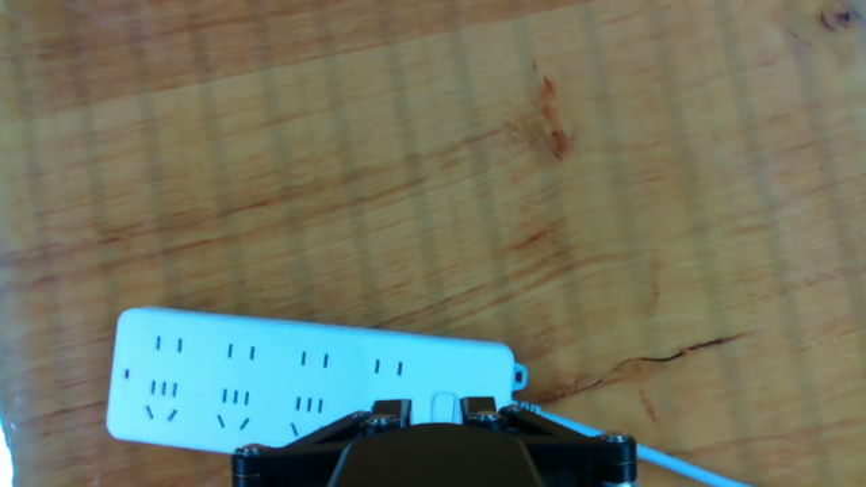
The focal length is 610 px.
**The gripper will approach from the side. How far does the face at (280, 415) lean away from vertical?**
89 degrees

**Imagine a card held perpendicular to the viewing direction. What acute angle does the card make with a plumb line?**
84 degrees

